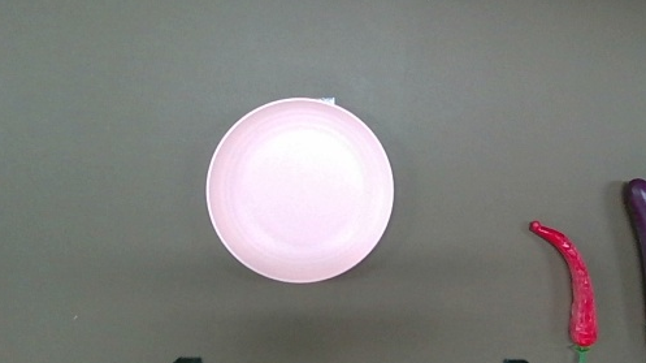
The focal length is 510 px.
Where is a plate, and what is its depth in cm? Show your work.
Position in the image: (299, 181)
Endpoints: (234, 125), (365, 256)
Span in the image = √((365 - 234)² + (256 - 125)²) = 185 px
Physical span ≈ 19.8 cm
Depth = focal length · physical span / span in the image = 510 · 19.8 / 185 = 54.6 cm
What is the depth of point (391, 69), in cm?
57.3
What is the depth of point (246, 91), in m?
0.556
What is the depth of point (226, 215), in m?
0.539
